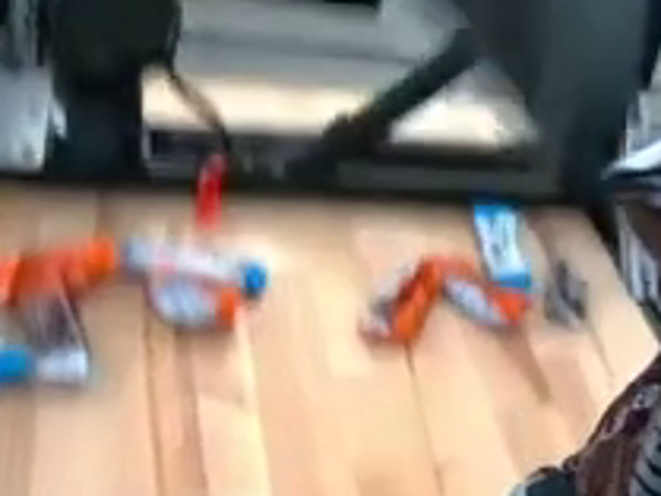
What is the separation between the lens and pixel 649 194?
0.217ft

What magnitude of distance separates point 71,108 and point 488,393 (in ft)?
1.117

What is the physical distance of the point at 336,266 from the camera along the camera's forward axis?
2.297ft

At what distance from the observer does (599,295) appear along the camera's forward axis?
70.8 cm

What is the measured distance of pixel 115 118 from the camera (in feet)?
2.414

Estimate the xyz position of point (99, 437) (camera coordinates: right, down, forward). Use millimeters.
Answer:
(-115, 98, 548)

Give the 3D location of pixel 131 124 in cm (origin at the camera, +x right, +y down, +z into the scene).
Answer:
(-12.9, -8.1, 74.4)

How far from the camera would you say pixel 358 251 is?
2.357 feet

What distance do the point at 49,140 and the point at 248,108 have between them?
16.5 centimetres

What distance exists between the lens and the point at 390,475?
0.545 metres

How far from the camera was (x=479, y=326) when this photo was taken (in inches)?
26.12

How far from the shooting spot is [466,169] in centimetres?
80.9

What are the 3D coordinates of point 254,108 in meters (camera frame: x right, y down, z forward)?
(-0.054, -0.108, 0.854)

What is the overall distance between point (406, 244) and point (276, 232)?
0.089 meters

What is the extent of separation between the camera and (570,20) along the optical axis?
7.5cm
